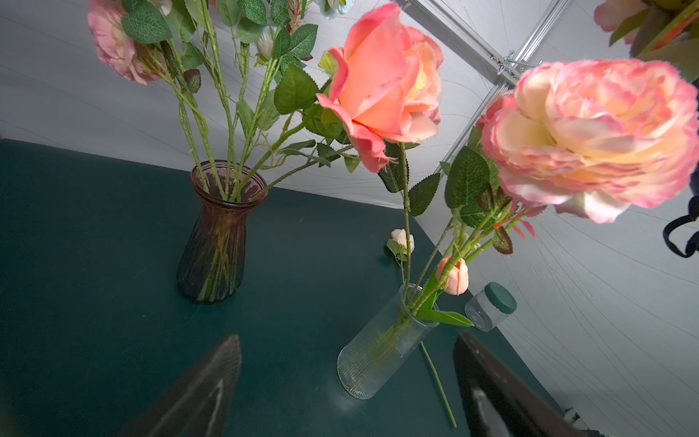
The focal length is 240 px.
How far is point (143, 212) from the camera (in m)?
0.489
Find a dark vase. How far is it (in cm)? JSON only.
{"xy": [212, 263], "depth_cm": 38.0}
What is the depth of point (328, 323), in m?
0.490
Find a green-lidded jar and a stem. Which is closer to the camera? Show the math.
Green-lidded jar: at (491, 305), depth ≈ 65.3 cm
Stem: at (445, 401), depth ≈ 47.8 cm
Comparison: 47.8 < 65.3
Closer to the camera: stem
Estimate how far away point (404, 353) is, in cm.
36.1
